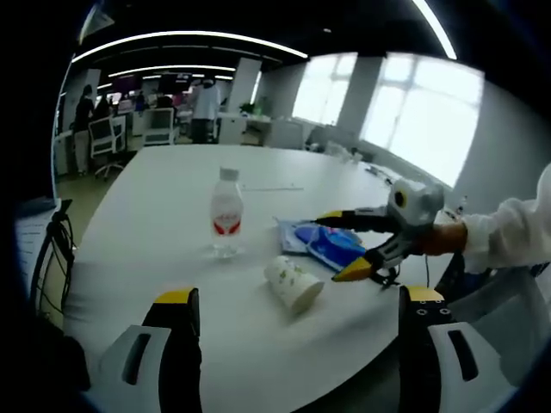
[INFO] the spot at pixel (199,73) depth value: 394 cm.
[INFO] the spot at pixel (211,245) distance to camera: 35 cm.
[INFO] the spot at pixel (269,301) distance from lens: 28 cm.
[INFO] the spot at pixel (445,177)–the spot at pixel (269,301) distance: 255 cm.
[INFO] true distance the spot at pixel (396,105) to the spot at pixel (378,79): 63 cm.
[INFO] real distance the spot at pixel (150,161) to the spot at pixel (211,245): 62 cm.
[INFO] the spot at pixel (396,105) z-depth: 213 cm.
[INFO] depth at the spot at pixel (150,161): 61 cm.
